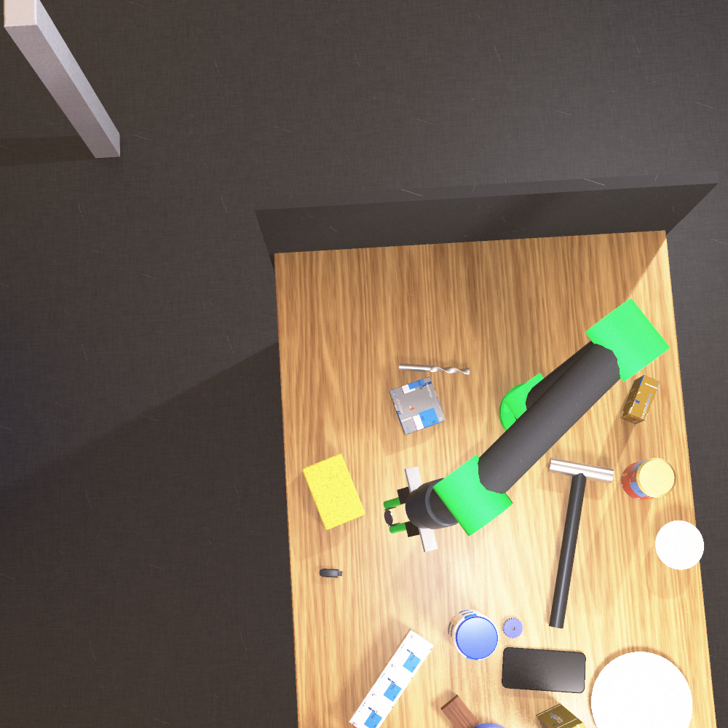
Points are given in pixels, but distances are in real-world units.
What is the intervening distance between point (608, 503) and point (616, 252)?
452mm

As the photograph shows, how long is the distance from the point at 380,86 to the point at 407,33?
6.60 inches

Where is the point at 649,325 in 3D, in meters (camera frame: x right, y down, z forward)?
(0.389, -0.053, 1.583)

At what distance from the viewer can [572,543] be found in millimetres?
2004

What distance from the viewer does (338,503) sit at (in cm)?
200.1

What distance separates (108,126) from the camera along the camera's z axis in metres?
2.94

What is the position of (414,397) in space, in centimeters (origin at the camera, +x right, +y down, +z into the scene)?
(8.9, 5.8, 203.8)

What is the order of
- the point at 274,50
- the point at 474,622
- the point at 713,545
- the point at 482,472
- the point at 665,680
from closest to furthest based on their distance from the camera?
the point at 482,472 → the point at 474,622 → the point at 665,680 → the point at 713,545 → the point at 274,50

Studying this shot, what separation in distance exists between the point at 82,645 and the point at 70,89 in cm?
135.1

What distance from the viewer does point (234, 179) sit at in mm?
3081

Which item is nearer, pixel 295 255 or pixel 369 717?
pixel 369 717

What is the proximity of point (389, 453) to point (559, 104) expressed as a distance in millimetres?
1444

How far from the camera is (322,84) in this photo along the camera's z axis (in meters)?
3.12

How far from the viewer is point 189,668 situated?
289.3cm

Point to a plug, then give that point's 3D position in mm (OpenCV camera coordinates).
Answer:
(330, 573), at (-59, 363, 2012)

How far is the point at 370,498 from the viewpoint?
80.30 inches

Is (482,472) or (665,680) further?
(665,680)

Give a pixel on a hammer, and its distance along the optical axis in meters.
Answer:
(571, 527), 2.008 meters

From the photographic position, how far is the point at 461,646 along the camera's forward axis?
186.0 cm
